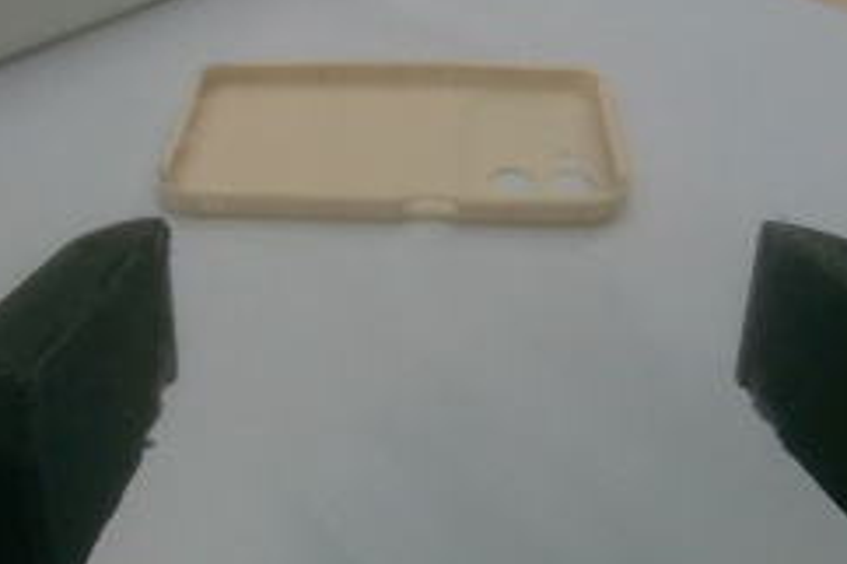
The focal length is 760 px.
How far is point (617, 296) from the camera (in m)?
0.24
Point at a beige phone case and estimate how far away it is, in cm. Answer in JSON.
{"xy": [323, 141], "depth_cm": 29.6}
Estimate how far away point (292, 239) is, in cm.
26.1
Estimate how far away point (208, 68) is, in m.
0.32
